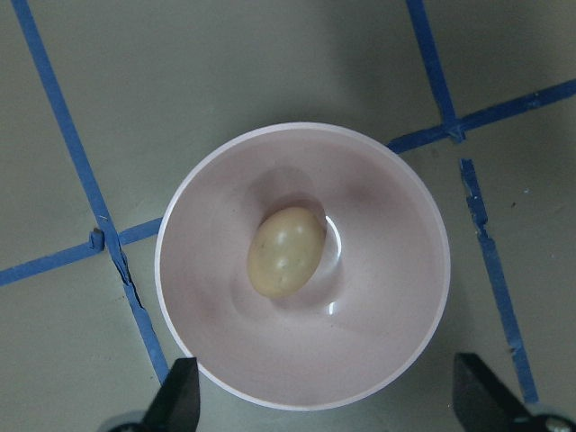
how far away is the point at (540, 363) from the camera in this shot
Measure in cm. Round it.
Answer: 28 cm.
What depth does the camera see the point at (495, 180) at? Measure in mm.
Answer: I'd estimate 270 mm.
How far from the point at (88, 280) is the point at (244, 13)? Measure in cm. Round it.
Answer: About 20 cm.
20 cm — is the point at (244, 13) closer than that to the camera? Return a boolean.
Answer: false
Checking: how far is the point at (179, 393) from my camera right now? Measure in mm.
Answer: Around 123 mm.
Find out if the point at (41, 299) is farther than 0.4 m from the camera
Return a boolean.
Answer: false
